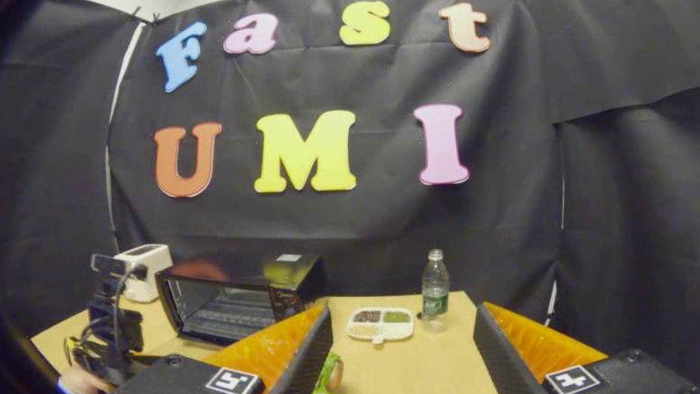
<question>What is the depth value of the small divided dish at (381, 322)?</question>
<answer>approximately 24.8 inches</answer>
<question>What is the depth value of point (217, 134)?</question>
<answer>approximately 38.1 inches</answer>
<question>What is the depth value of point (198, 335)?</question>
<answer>approximately 20.0 inches</answer>
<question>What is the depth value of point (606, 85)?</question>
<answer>approximately 20.7 inches</answer>
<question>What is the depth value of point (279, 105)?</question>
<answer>approximately 38.0 inches</answer>
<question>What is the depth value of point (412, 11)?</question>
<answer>approximately 35.7 inches</answer>
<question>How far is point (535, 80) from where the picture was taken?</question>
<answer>approximately 33.1 inches</answer>
